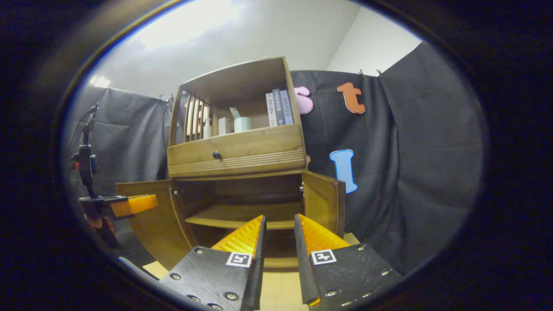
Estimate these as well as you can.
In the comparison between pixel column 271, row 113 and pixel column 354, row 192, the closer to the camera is pixel column 271, row 113.
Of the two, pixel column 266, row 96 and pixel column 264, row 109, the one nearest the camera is pixel column 266, row 96.
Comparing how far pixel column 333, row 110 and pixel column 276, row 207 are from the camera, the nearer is pixel column 276, row 207.
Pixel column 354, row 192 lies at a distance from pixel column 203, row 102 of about 1204 mm.
